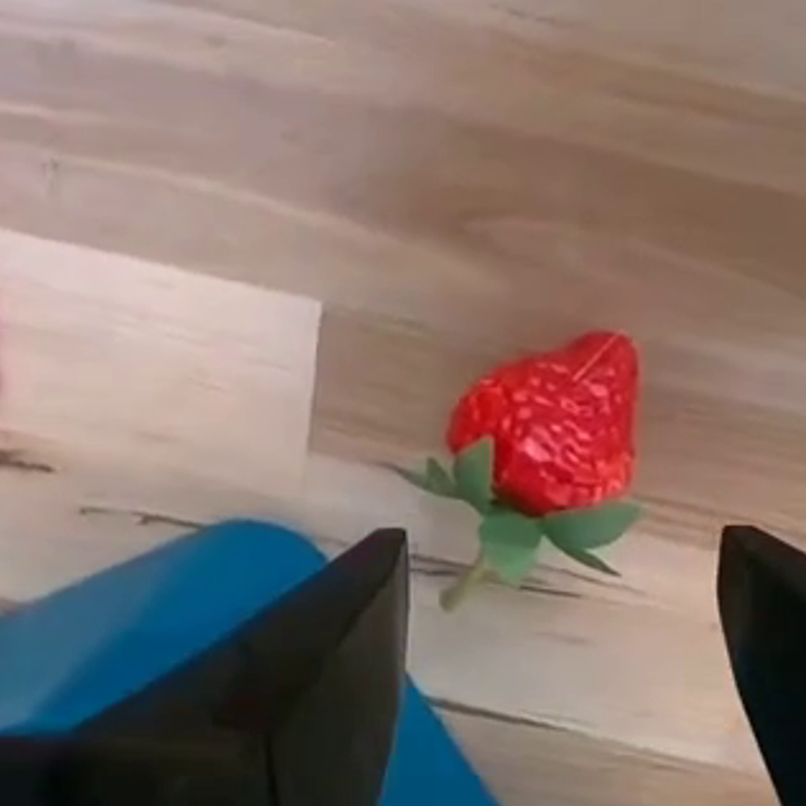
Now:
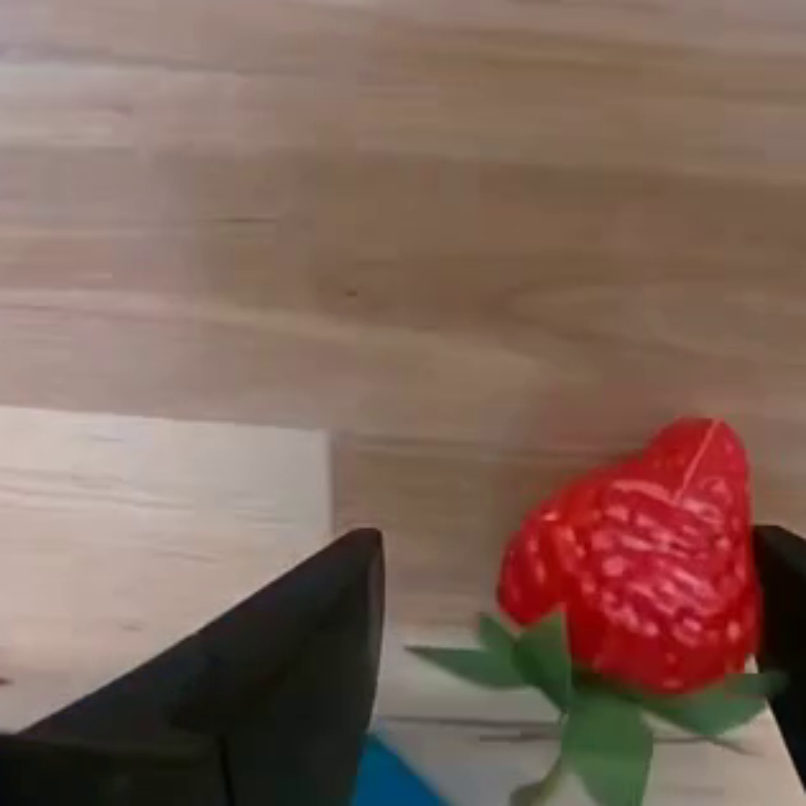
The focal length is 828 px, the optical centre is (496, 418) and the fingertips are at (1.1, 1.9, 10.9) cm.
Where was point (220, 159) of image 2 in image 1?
[279, 91]
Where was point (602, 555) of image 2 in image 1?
[518, 405]
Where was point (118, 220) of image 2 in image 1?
[199, 124]
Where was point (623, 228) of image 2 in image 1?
[556, 183]
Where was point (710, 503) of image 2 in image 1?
[601, 384]
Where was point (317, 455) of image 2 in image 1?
[311, 319]
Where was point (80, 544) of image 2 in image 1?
[127, 364]
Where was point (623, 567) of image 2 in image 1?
[531, 414]
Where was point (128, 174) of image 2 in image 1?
[212, 92]
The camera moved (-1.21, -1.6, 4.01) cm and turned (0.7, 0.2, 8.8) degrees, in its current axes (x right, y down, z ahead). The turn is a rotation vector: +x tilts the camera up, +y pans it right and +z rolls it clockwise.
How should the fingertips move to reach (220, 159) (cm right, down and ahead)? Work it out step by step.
Match in image 1: (279, 91)
Lens distortion: small
Without the rotation = (279, 91) rotated by (-0.7, -0.2, -8.8) degrees = (230, 139)
Shift in y = 139 - 159 = -20 px
Pixels from centre = 139 - 418 = -279 px
Depth = (focal length * move down - pixels from centre * move ahead) / shift = (828 * (-1.6) - (-279) * 4.01) / (-20) = (-1324.8 - (-1118.79)) / (-20) = -206.01 / (-20) = 10.3 cm
Right of the camera = (x - centre x) * depth / focal length = (220 - 496) * 10.3 / 828 = -3.4 cm
Down from the camera = (y - centre y) * depth / focal length = (159 - 418) * 10.3 / 828 = -3.2 cm
From the fingertips = (right, down, depth) - fingertips = (-3.4, -3.2, 10.3) - (1.1, 1.9, 10.9) = (-4.5, -5.1, -0.6) cm
Would the fingertips close on that exact spot? no
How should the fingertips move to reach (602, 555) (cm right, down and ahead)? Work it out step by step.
Match in image 1: (518, 405)
Lens distortion: small
Without the rotation = (518, 405) rotated by (-0.7, -0.2, -8.8) degrees = (514, 412)
Shift in y = 412 - 555 = -143 px
Pixels from centre = 412 - 418 = -6 px
Depth = (focal length * move down - pixels from centre * move ahead) / shift = (828 * (-1.6) - (-6) * 4.01) / (-143) = (-1324.8 - (-24.06)) / (-143) = -1300.74 / (-143) = 9.1 cm
Right of the camera = (x - centre x) * depth / focal length = (602 - 496) * 9.1 / 828 = 1.2 cm
Down from the camera = (y - centre y) * depth / focal length = (555 - 418) * 9.1 / 828 = 1.5 cm
From the fingertips = (right, down, depth) - fingertips = (1.2, 1.5, 9.1) - (1.1, 1.9, 10.9) = (0.1, -0.4, -1.8) cm
Would the fingertips close on that exact spot? yes
